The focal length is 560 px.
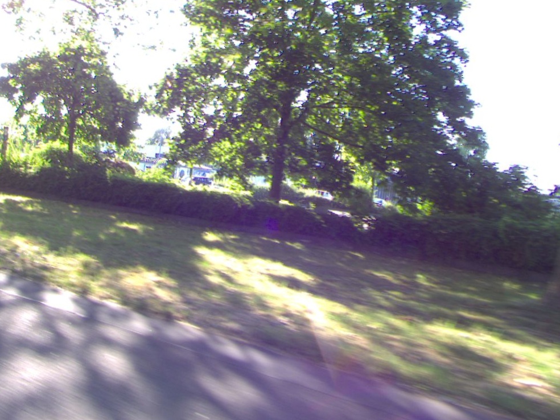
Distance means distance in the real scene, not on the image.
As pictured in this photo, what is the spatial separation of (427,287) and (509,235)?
4.01 m

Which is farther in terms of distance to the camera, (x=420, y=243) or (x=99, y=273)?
(x=420, y=243)

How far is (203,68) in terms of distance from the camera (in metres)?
17.8

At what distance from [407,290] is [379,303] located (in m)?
1.76

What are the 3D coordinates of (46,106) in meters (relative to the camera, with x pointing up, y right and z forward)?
(4.73, -11.15, 25.61)

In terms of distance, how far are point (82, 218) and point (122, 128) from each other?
27.1ft

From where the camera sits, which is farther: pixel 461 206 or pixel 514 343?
pixel 461 206

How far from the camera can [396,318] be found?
24.4 ft

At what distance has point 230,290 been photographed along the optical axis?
304 inches

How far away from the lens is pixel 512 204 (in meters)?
16.2

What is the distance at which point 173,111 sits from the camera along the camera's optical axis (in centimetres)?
2190

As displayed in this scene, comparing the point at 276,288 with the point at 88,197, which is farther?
the point at 88,197

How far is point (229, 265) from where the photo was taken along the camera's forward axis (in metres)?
10.1

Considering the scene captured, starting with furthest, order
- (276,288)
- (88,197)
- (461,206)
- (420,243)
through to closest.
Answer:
(88,197) > (461,206) > (420,243) > (276,288)

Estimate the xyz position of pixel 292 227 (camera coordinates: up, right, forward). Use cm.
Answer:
(-49, 33, 1643)

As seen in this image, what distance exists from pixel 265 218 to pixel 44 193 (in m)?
9.57

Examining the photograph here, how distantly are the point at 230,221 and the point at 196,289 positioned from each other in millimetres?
9973

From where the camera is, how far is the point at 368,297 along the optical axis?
885 cm

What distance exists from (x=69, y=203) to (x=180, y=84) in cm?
668

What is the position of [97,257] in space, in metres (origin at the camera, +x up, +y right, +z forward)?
(-0.74, -2.96, 8.83)

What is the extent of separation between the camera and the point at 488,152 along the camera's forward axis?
54.6ft

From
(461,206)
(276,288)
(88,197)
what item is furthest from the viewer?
(88,197)

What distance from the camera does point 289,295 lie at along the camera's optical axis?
800cm
